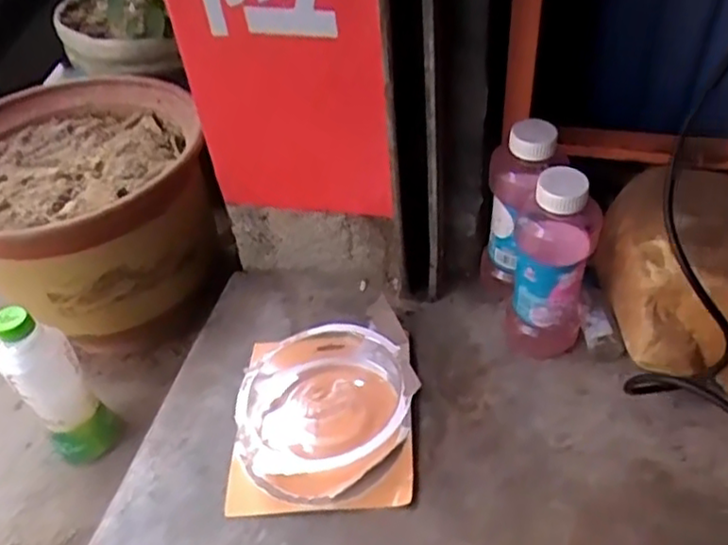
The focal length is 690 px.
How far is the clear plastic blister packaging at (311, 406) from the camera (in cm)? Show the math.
Opposite edges: (321, 325), (321, 508)
Physical size ~ 15.9 cm
Size in pixels = 508 - 325 = 183 px
Distance from the camera = focal length * physical size / size in pixels = 690 * 15.9 / 183 = 60.0 cm
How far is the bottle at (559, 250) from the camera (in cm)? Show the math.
Opposite edges: (569, 166), (532, 357)
Physical size ~ 17.2 cm
Size in pixels = sqrt((569 - 532)**2 + (357 - 166)**2) = 195 px
Distance from the camera = focal length * physical size / size in pixels = 690 * 17.2 / 195 = 60.9 cm
